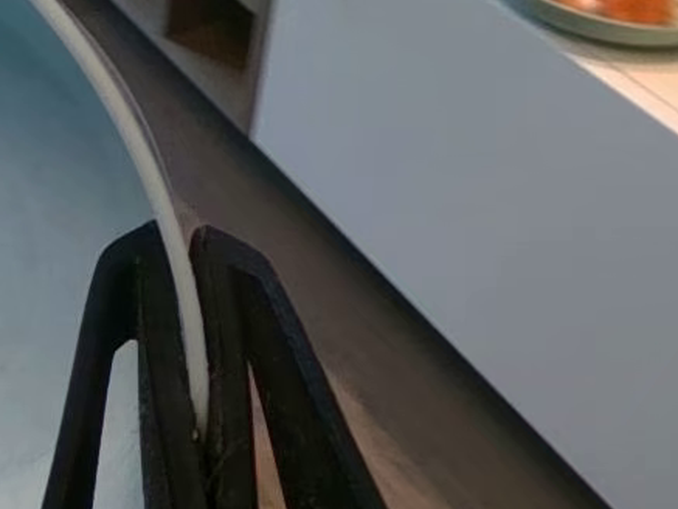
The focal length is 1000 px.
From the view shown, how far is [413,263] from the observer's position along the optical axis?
92.6 cm

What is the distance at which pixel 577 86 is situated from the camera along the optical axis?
0.711 meters

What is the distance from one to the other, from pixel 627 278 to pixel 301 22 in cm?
37.4

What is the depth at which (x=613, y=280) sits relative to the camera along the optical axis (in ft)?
2.447

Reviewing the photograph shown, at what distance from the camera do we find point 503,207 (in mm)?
807

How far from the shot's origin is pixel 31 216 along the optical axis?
6.04 inches

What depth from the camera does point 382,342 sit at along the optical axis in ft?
3.428

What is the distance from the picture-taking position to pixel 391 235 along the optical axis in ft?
3.091

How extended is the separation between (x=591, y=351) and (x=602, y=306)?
0.041m

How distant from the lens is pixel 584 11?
70.1 cm

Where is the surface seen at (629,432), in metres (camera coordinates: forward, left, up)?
(0.788, -0.203, -0.130)

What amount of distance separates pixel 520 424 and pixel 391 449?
0.128 meters

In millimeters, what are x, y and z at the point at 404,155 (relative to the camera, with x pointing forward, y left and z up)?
(883, -49, 82)

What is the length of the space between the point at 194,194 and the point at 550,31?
531mm

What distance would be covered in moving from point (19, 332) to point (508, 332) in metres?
0.722

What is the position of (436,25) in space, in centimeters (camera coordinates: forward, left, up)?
(79.7, -6.7, 17.1)

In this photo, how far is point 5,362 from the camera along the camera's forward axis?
161 mm
